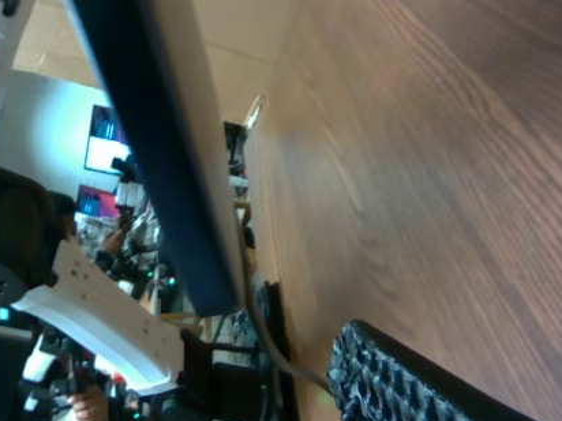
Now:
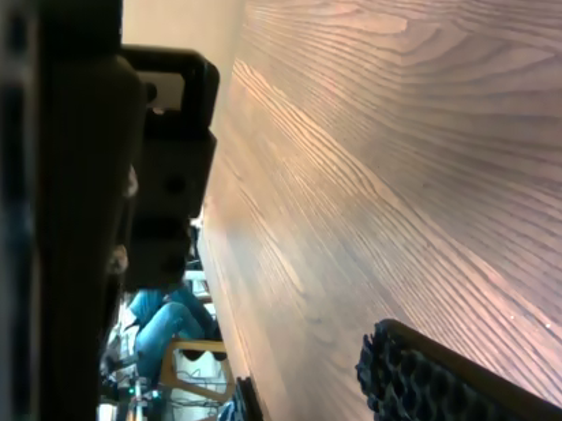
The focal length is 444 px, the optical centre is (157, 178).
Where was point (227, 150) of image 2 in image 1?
[300, 51]
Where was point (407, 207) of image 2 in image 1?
[530, 135]
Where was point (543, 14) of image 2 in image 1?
out of view
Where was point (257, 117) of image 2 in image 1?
[346, 14]
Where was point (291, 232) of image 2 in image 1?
[361, 147]
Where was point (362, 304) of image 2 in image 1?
[433, 234]
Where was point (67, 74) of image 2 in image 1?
moved
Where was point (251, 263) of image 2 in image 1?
[304, 174]
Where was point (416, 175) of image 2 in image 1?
[559, 97]
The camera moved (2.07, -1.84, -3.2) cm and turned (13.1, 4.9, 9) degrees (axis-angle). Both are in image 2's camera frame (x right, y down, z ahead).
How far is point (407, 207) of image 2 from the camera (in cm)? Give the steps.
In image 1: (530, 135)
Lens distortion: too large to triangulate
Depth ≈ 32.5 cm
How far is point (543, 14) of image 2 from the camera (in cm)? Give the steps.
In image 1: out of view, so can't triangulate
Depth ≈ 23.3 cm
